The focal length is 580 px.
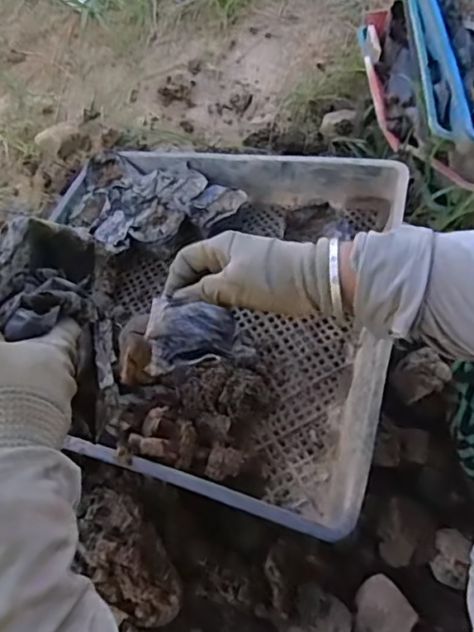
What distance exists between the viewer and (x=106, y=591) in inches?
19.54

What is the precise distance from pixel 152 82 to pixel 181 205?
425 millimetres

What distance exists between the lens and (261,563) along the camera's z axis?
57.6 cm

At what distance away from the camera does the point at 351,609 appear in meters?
0.599

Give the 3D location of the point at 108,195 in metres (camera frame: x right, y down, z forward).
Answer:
(-0.167, -0.157, 0.735)

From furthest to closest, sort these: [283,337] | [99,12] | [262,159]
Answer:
[99,12] > [262,159] > [283,337]

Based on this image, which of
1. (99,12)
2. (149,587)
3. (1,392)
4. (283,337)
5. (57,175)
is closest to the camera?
(1,392)

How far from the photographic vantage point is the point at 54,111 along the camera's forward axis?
983mm

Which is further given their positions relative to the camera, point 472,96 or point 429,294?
point 472,96

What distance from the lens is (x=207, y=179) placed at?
29.29 inches

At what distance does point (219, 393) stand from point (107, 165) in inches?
15.23

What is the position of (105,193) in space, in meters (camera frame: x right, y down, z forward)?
(-0.172, -0.160, 0.738)

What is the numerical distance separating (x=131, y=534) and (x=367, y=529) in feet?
0.845

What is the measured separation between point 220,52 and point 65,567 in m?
1.041

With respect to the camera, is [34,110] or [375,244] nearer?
[375,244]

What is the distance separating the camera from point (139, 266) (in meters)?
0.705

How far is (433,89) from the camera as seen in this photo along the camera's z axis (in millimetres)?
772

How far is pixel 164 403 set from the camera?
56.6 cm

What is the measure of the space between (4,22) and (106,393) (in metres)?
1.117

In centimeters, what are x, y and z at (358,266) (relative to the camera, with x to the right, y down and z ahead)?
(8.4, -3.5, 40.9)

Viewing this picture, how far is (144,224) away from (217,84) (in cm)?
45.9

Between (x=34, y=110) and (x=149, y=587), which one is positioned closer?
(x=149, y=587)

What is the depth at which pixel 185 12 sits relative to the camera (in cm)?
111.7
